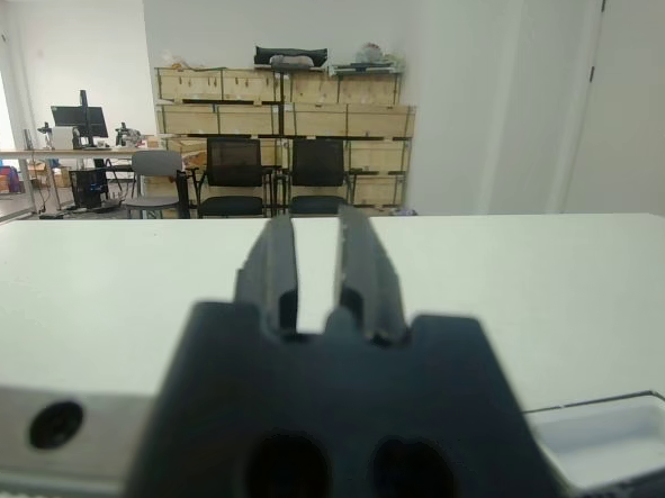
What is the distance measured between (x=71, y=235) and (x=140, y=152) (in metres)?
2.08

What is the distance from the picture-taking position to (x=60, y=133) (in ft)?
9.41

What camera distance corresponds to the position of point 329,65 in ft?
9.81

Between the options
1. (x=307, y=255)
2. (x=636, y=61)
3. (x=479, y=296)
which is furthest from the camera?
(x=636, y=61)

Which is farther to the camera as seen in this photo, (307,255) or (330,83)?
(330,83)

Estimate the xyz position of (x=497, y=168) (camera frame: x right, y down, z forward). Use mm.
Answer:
(1298, -638, 2684)

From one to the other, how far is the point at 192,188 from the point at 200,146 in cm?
58.1

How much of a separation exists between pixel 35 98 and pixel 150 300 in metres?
4.70

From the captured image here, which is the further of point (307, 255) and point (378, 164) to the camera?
point (378, 164)

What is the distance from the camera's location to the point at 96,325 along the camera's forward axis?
280 millimetres

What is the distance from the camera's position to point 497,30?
243.9cm

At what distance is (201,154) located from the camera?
2673 millimetres

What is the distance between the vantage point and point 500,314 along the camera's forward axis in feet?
1.08

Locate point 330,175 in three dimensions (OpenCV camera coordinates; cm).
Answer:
(-2.1, -62.3, 282.2)

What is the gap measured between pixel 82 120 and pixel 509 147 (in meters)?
3.85

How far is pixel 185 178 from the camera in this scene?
221.8cm

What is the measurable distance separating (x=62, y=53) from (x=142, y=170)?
7.899 ft

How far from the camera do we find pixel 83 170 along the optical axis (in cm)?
312.6

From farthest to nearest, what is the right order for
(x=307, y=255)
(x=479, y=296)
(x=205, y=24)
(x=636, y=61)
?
(x=205, y=24) → (x=636, y=61) → (x=307, y=255) → (x=479, y=296)

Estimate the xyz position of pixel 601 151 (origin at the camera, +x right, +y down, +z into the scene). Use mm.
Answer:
(1843, -673, 2353)

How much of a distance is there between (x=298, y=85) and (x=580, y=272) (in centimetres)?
306.9

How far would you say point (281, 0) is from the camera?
9.497 feet
